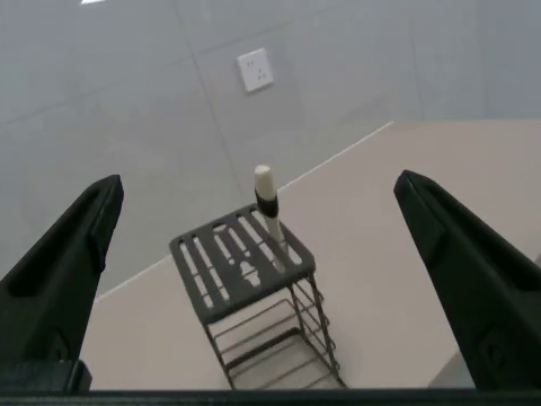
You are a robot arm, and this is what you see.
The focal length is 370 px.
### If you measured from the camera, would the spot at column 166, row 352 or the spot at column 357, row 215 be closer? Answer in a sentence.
From the camera's viewpoint, the closer of the spot at column 166, row 352 and the spot at column 357, row 215 is the spot at column 166, row 352.

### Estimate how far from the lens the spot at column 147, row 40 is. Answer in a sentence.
The picture puts the spot at column 147, row 40 at a depth of 75.7 centimetres.

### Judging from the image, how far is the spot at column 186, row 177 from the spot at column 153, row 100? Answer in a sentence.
The distance separating the spot at column 186, row 177 and the spot at column 153, row 100 is roughly 18.5 centimetres.

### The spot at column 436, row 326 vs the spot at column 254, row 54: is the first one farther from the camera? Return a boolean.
false

